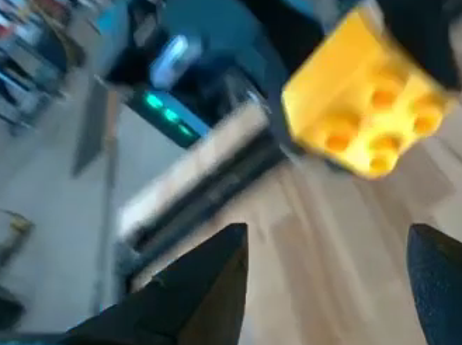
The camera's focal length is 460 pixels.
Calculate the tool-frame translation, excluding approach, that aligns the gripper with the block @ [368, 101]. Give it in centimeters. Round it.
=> Go 1 cm to the right and 3 cm up.
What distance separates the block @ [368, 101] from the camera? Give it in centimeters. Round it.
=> 11 cm.
